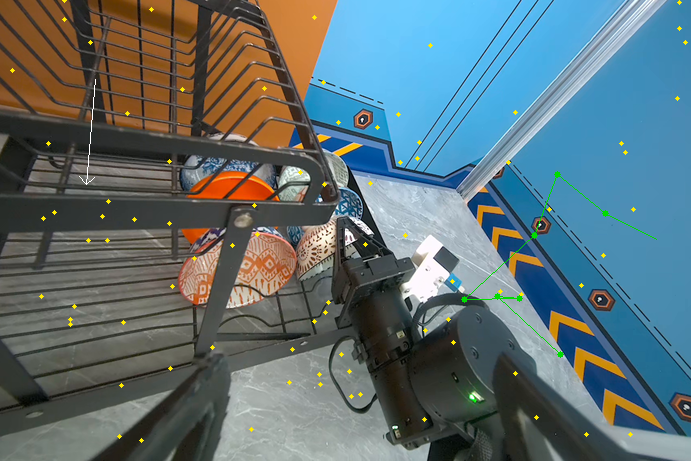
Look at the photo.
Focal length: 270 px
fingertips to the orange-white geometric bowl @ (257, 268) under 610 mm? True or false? true
